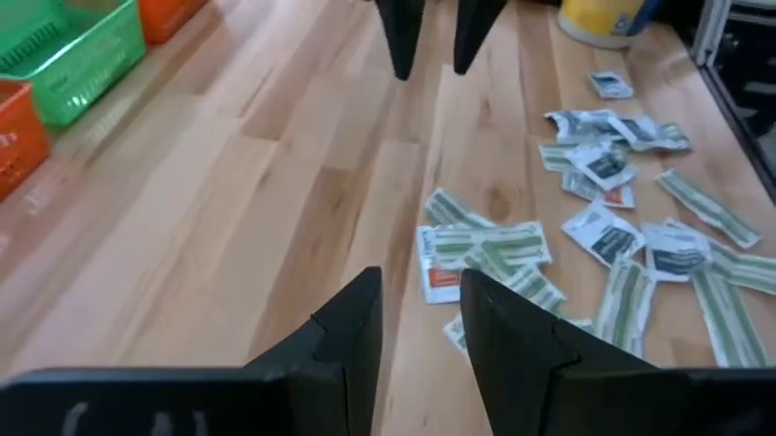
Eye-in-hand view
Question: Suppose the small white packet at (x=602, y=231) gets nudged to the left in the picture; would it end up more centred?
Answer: yes

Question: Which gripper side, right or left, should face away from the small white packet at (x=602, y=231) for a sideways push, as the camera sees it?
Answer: left

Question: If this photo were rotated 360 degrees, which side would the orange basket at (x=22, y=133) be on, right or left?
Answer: left

